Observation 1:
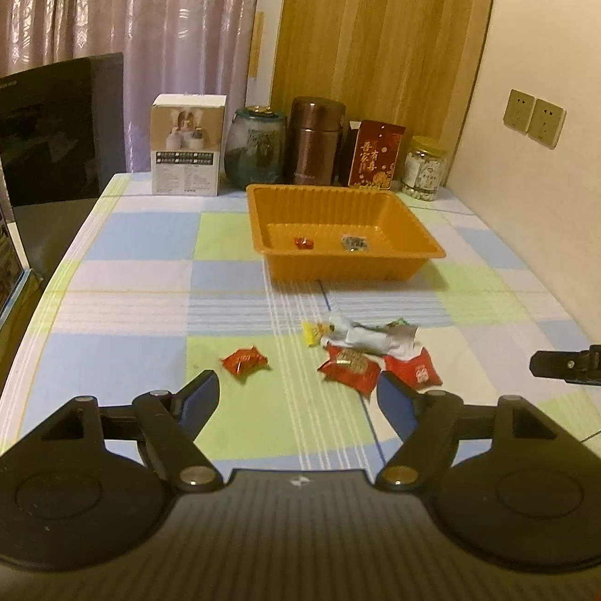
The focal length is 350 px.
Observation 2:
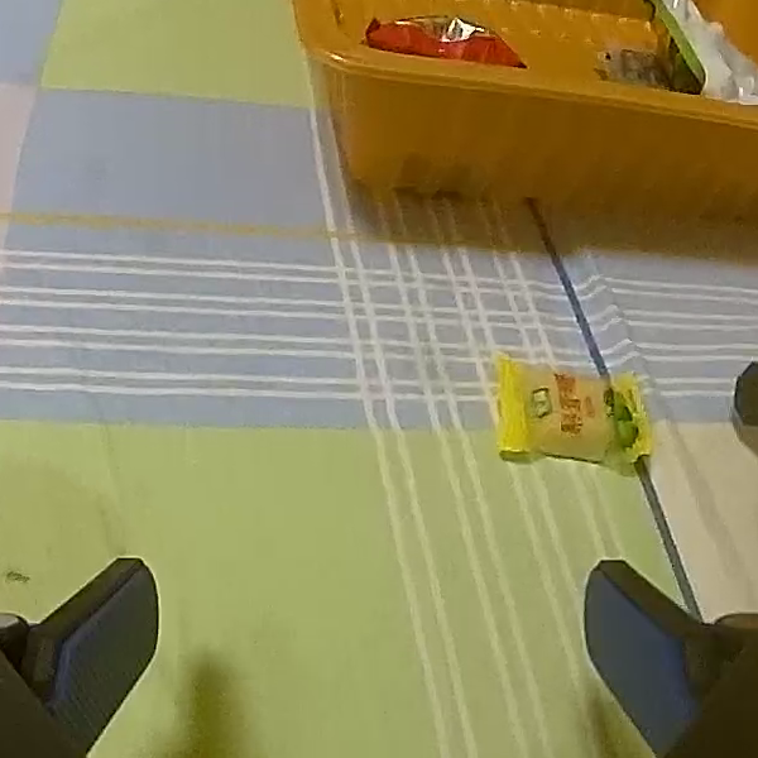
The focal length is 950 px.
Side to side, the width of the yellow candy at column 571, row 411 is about 24 millimeters.
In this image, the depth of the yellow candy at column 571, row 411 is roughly 249 millimeters.
